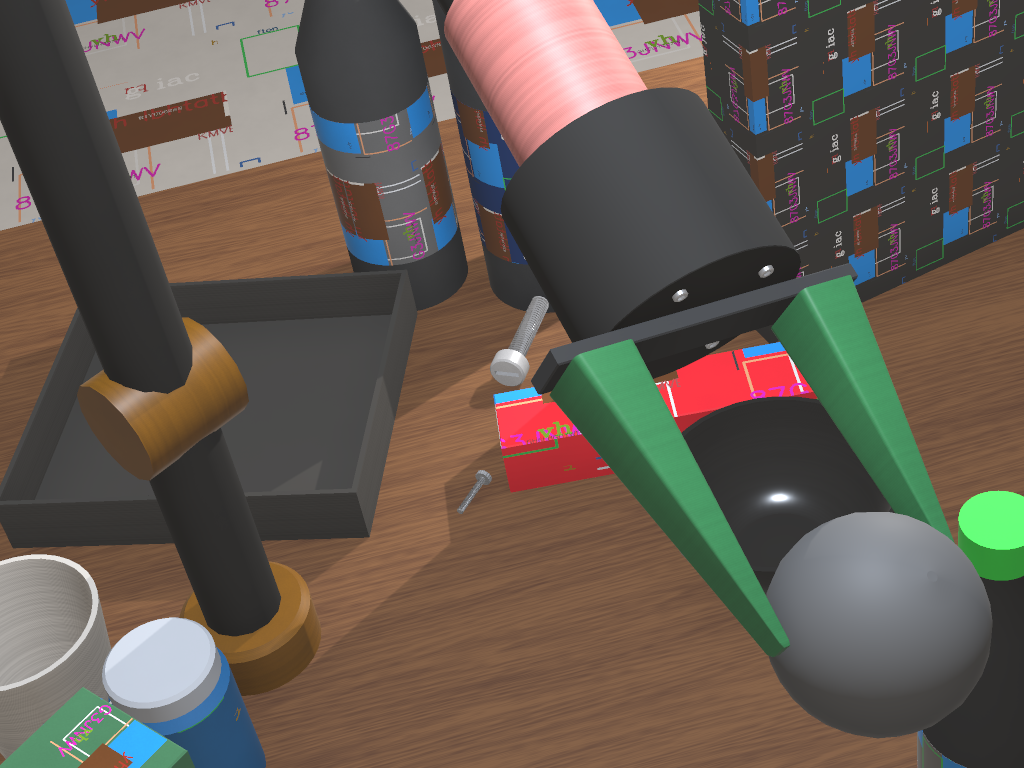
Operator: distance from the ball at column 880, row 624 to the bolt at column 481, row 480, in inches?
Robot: 21.9 in
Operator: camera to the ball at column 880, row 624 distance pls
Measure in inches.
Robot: 19.6 in
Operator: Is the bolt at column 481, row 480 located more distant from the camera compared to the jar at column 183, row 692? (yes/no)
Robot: yes
